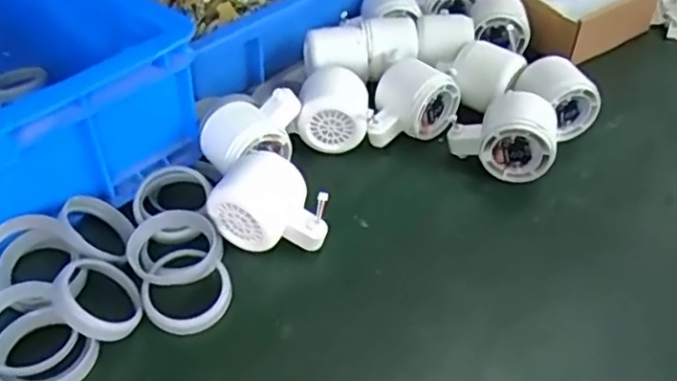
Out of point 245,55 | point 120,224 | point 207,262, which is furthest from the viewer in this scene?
point 245,55

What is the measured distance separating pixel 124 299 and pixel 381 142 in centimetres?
24.1

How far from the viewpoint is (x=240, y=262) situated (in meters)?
0.469

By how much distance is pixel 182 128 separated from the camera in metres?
0.521

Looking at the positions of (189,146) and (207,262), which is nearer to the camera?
(207,262)

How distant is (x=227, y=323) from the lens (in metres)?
0.423

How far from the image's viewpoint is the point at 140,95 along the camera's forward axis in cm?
47.3

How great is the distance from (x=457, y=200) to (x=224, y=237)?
0.192 meters

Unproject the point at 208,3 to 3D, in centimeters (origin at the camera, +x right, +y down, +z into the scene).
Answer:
(-13.5, -19.5, 67.1)

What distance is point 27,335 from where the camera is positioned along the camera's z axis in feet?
1.327

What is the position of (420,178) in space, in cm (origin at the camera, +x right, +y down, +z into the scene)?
(6.9, -1.0, 54.5)

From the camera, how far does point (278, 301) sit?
0.445m

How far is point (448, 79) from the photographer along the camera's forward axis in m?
0.554

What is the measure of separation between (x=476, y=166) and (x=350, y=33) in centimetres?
17.2

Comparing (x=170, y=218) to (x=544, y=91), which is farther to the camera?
(x=544, y=91)

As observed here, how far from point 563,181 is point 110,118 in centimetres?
35.5

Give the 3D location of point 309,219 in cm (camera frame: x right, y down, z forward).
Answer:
(-2.1, 2.1, 46.1)

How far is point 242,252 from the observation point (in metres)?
0.476

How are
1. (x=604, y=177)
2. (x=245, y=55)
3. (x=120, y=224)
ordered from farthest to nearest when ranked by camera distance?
(x=245, y=55), (x=604, y=177), (x=120, y=224)

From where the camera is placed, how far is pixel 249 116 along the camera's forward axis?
20.28 inches

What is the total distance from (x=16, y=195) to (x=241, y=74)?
0.235 meters

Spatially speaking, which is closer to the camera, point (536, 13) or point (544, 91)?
point (544, 91)

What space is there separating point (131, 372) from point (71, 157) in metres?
0.170
